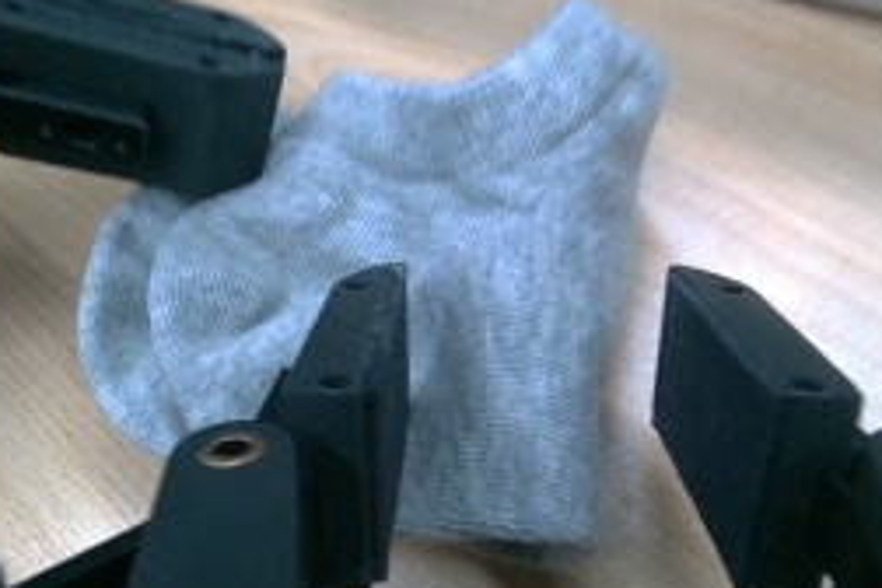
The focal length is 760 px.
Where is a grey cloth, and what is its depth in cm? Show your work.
Position in the image: (463, 180)
Edges: (115, 212), (621, 288)
Apparent size = √((621 − 115)² + (288 − 212)²) = 512 px
Physical size ≈ 7.3 cm
Depth = focal length × physical size ÷ apparent size = 760 × 7.3 ÷ 512 = 10.8 cm
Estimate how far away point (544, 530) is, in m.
0.089
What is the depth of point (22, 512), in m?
0.131
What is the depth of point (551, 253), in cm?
9.5
